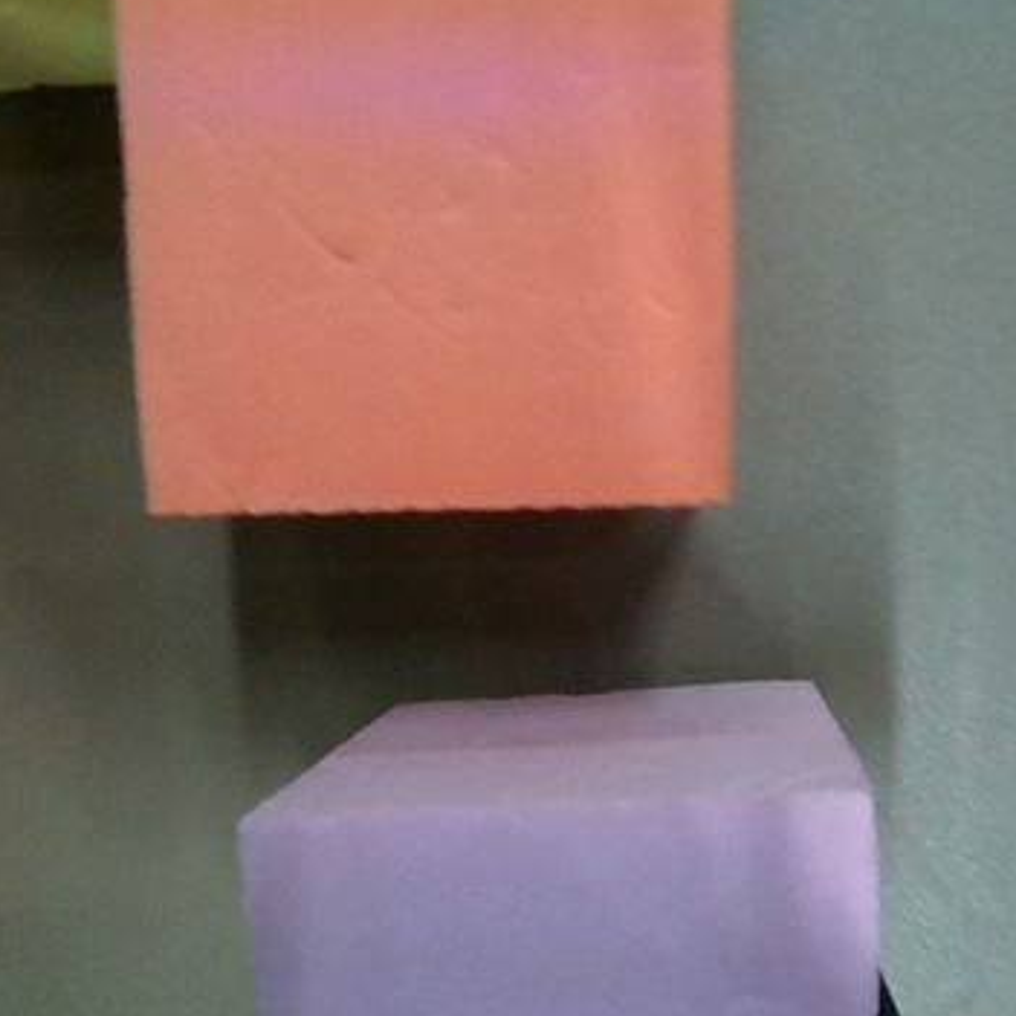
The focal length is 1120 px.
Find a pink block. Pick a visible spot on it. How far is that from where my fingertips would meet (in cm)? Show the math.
Where the fingertips would meet: at (604, 968), depth ≈ 16.4 cm
Pink block: at (565, 930), depth ≈ 10.9 cm
Forward = object depth − fingertip depth = 10.9 − 16.4 = -5.5 cm
Right of the fingertips ≈ 0.0 cm
Down from the fingertips ≈ -2.4 cm
Total distance = √(forward² + right² + down²) = √((-5.5)² + 0.0² + (-2.4)²) = 6.0 cm
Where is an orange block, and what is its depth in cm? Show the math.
Location: (424, 94)
Edge pixels: (128, 186), (727, 186)
Apparent span = 727 − 128 = 599 px
Physical span ≈ 5.8 cm
Distance from the camera = focal length × physical span ÷ apparent span = 1120 × 5.8 ÷ 599 = 10.8 cm
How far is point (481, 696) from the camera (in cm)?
17.6
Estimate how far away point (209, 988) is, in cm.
18.2
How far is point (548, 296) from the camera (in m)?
0.110
